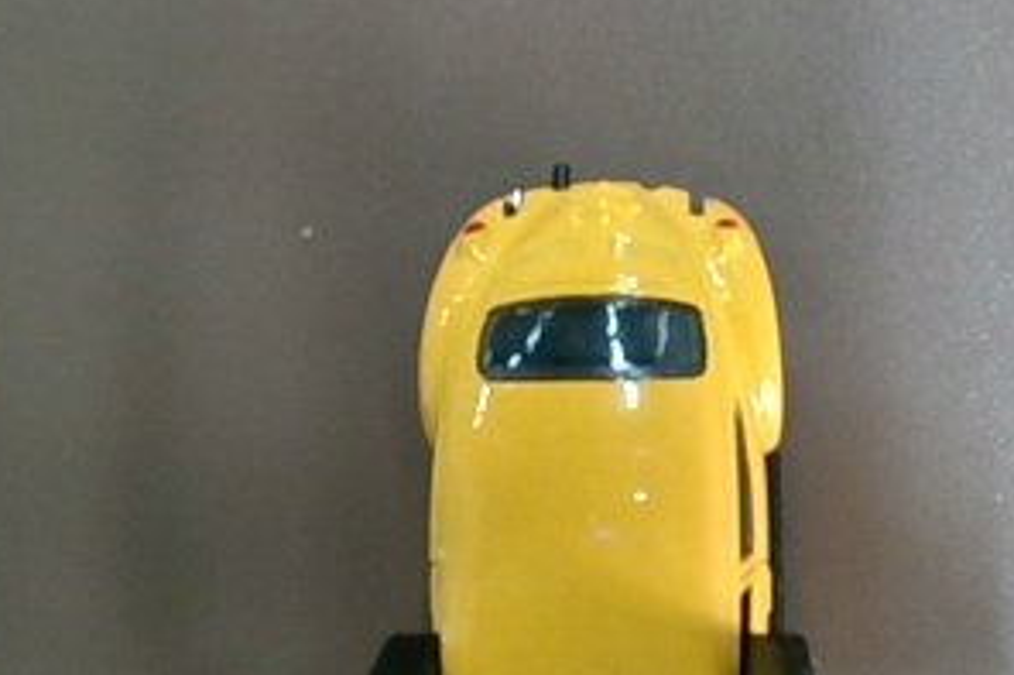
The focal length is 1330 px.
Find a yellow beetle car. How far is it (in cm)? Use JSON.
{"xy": [601, 330], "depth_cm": 14.5}
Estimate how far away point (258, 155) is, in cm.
19.3
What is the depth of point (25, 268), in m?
0.195
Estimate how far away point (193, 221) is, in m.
0.193
